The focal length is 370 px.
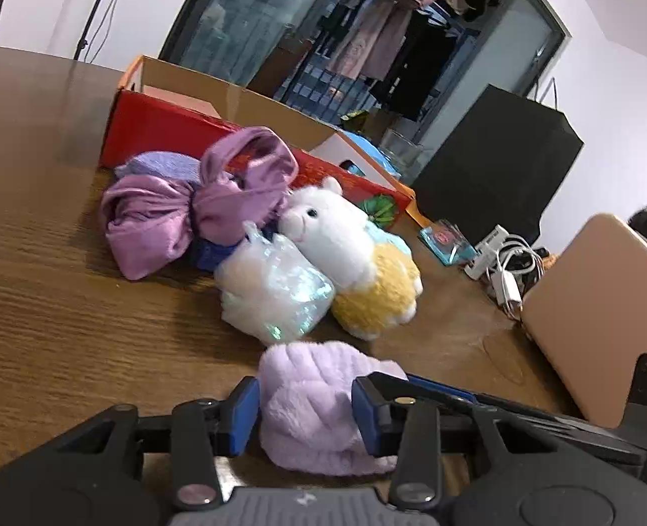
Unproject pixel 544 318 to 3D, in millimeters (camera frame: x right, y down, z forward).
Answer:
(328, 76, 484)

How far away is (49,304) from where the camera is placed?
6.01 inches

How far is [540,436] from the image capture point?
0.075m

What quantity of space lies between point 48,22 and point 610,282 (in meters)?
2.108

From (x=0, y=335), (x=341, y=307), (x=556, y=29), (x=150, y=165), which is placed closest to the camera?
(x=0, y=335)

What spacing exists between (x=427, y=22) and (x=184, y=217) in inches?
141.71

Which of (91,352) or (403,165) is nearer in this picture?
(91,352)

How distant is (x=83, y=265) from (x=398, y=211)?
13.23 inches

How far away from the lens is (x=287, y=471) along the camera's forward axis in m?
0.152

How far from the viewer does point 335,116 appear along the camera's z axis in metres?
3.716

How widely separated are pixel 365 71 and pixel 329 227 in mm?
3214

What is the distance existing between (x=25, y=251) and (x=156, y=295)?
0.088 metres

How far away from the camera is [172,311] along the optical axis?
199mm

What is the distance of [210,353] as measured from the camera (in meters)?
0.191

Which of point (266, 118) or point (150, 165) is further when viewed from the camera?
point (266, 118)

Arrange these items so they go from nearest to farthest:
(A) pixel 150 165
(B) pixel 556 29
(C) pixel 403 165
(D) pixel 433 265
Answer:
(A) pixel 150 165 → (D) pixel 433 265 → (C) pixel 403 165 → (B) pixel 556 29

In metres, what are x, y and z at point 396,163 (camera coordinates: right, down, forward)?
(0.151, -0.206, 0.745)

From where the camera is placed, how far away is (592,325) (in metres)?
0.413

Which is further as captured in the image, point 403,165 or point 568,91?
point 568,91

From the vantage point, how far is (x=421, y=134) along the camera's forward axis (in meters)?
2.425

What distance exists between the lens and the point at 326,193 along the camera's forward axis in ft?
0.863

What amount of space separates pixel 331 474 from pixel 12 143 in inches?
13.76

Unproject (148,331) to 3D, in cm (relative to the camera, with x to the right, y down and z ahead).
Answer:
(-9.1, 3.5, 17.8)
